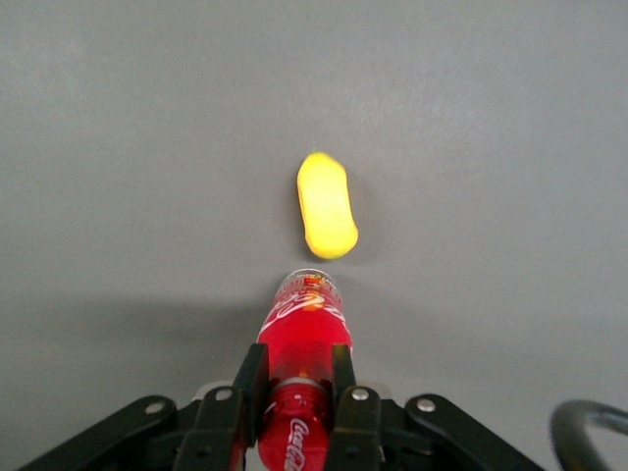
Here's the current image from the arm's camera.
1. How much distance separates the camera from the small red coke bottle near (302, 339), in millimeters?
roughly 174 millimeters
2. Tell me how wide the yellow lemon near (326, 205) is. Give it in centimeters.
roughly 3.8 centimeters
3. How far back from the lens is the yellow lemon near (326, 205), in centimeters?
roughly 28.5 centimeters
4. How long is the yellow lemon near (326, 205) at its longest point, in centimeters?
roughly 8.6 centimeters
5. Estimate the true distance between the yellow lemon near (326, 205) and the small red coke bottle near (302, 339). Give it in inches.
roughly 5.2 inches
